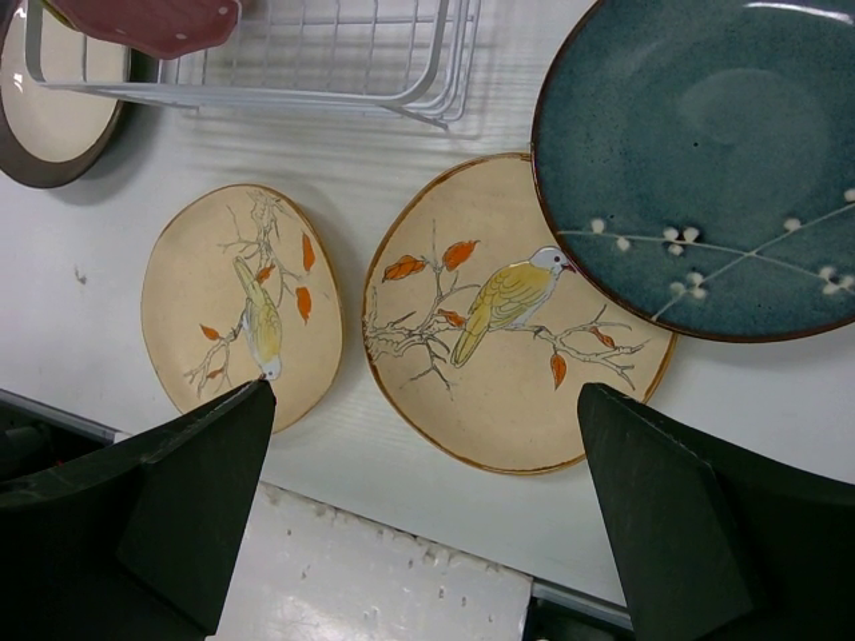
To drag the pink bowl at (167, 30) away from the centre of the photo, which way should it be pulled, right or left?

left

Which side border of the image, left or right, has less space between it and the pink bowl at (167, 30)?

left

